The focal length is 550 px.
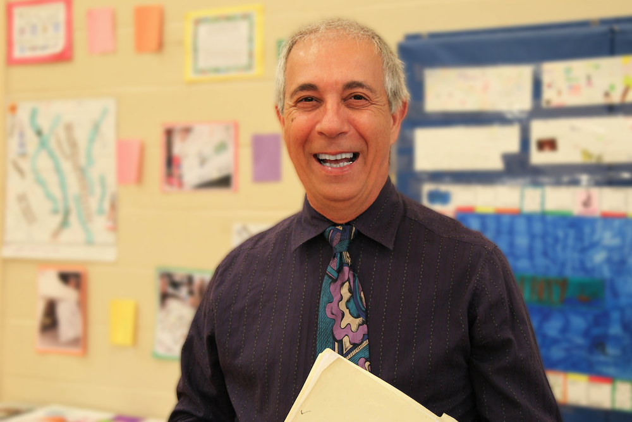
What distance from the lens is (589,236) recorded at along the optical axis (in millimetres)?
1629

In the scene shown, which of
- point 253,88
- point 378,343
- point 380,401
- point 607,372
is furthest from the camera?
point 253,88

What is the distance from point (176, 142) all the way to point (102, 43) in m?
0.50

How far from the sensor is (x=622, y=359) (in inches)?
62.7

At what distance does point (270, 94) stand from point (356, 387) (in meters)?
1.38

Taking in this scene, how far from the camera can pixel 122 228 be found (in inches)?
84.0

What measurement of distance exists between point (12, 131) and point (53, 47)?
392mm

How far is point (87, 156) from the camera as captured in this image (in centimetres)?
218

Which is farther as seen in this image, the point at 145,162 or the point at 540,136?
the point at 145,162

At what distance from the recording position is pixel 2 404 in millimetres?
2219

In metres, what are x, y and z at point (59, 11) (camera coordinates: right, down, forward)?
(-1.03, -0.81, 2.22)

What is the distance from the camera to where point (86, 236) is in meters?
2.18

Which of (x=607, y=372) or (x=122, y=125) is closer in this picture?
(x=607, y=372)

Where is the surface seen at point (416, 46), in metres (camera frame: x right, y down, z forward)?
(0.32, -0.53, 1.77)

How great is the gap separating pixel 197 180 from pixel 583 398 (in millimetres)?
1464

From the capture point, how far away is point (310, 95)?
0.94 metres

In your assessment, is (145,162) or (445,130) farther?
(145,162)

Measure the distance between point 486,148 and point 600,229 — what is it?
1.34 feet

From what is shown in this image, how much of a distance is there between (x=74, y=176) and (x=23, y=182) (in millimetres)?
249

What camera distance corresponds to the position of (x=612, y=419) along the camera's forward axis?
1.61m

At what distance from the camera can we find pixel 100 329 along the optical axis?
85.5 inches

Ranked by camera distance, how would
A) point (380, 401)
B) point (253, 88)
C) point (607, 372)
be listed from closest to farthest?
point (380, 401), point (607, 372), point (253, 88)

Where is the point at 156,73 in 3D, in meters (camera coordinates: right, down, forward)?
(-0.61, -0.52, 2.09)
